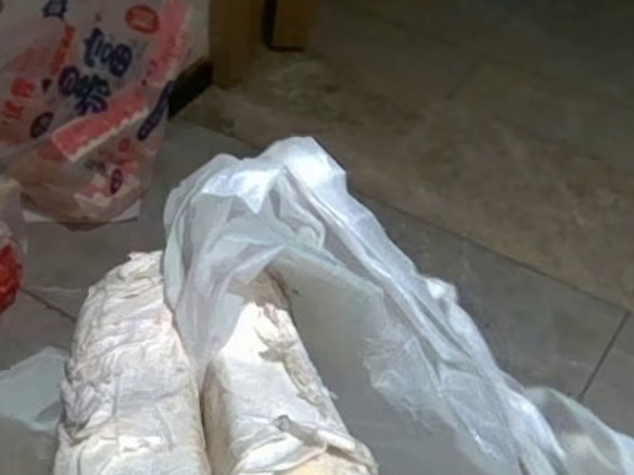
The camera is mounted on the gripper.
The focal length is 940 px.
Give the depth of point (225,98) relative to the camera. The depth is 1.31 m.
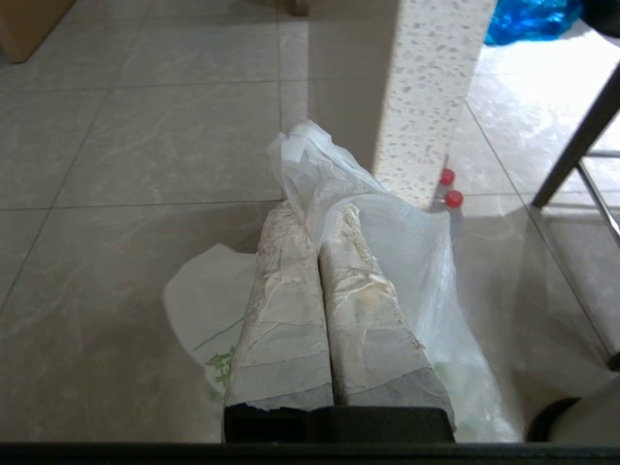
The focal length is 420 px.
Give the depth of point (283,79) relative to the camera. The depth is 1.48 m.
